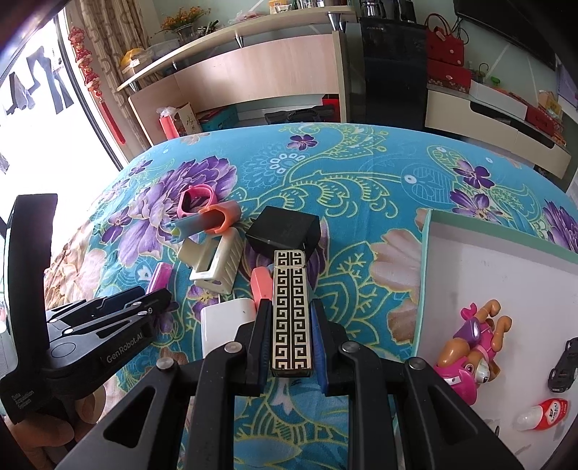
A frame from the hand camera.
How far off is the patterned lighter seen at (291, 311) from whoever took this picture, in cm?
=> 11.0 centimetres
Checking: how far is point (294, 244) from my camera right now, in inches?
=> 6.4 inches
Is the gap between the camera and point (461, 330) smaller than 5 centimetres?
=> nope
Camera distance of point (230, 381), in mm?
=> 62 millimetres
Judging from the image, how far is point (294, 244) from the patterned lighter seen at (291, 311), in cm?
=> 6.4 centimetres
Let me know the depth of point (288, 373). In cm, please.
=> 9.0 centimetres
